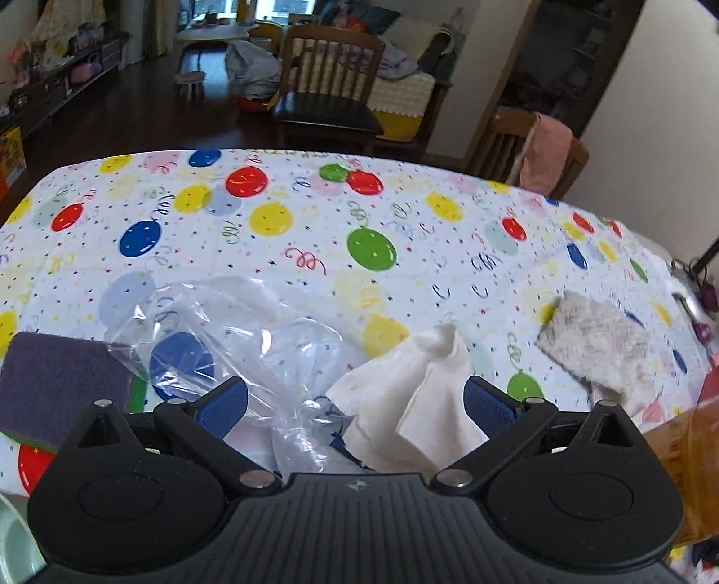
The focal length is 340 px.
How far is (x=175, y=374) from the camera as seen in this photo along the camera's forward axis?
18.0 centimetres

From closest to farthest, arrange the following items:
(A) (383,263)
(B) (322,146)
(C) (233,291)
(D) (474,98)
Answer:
(C) (233,291) < (A) (383,263) < (B) (322,146) < (D) (474,98)

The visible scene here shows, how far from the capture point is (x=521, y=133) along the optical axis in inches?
31.49

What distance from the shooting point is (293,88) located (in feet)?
4.38

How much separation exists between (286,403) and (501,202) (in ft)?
1.22

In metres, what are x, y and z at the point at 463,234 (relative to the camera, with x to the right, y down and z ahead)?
(0.112, -0.068, 0.335)

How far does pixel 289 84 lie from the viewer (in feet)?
4.30

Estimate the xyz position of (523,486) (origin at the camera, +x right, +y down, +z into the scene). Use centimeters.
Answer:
(3.3, 3.6, 5.2)

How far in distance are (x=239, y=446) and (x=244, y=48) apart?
2293mm

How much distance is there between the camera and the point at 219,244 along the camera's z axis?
25.4 cm

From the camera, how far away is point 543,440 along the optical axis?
0.08 metres

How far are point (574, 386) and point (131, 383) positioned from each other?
0.33 m

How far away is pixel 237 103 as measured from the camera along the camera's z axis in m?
1.90

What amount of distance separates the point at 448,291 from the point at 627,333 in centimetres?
21.2

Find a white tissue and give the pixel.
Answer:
[413,400]

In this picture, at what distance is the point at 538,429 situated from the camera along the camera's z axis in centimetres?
7.4

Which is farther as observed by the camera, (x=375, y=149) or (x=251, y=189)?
(x=375, y=149)
